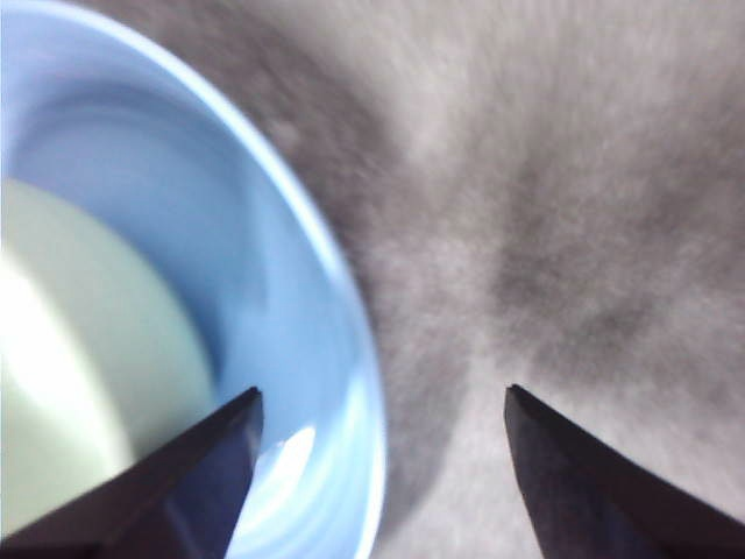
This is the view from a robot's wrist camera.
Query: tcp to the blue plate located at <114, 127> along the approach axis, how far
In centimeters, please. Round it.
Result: Approx. 4 centimeters
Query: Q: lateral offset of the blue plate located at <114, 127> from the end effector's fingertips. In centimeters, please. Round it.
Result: Left 7 centimeters
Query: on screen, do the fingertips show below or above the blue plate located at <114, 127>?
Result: Below
